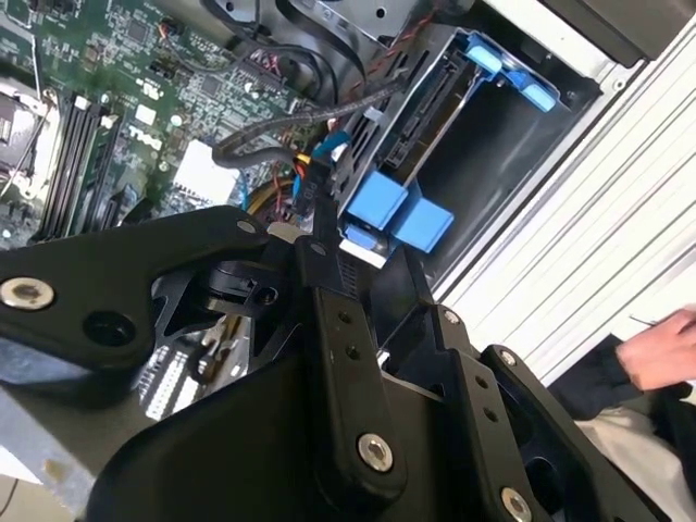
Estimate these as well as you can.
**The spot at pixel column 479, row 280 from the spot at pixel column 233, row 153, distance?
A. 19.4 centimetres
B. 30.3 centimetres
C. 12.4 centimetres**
B

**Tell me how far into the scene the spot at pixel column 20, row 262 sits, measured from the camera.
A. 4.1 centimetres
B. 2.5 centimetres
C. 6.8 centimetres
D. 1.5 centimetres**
C

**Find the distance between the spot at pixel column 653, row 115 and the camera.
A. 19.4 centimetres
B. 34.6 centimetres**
B

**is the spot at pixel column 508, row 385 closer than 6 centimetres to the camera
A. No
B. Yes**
A

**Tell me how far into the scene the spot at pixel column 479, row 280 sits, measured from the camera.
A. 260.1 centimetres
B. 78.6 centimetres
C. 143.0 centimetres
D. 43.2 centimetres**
D

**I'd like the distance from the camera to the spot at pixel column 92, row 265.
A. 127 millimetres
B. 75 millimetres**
B

